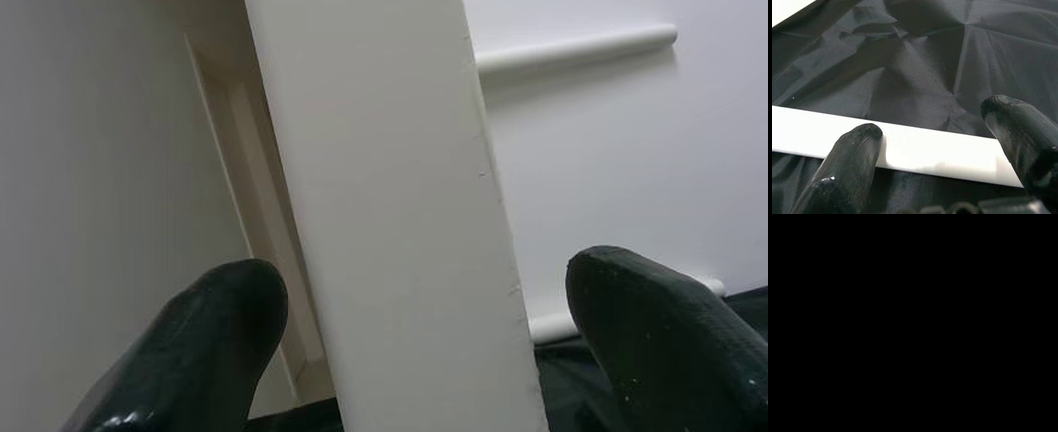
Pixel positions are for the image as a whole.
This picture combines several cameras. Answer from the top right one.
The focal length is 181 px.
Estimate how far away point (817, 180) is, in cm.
5.7
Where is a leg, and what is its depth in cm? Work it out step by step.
Location: (919, 153)
Edge pixels: (894, 169), (901, 125)
Size in the image = √((901 − 894)² + (169 − 125)²) = 45 px
Physical size ≈ 2.7 cm
Depth = focal length × physical size ÷ size in the image = 181 × 2.7 ÷ 45 = 10.9 cm
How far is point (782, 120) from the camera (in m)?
0.122
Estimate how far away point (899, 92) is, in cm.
15.8
